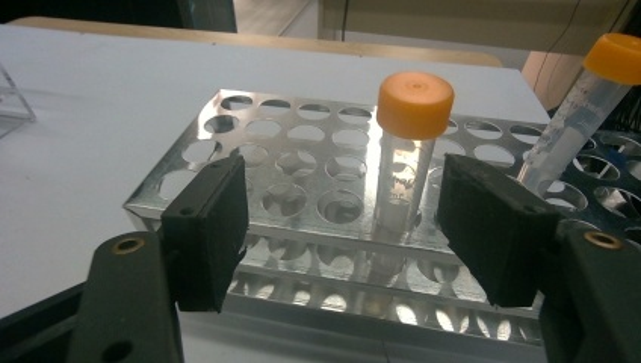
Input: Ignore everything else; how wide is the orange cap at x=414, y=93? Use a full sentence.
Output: To grasp the orange cap at x=414, y=93, the gripper must open about 19 mm.
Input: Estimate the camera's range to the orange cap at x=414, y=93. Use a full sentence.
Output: By my estimate, the orange cap at x=414, y=93 is 89 mm from the camera.
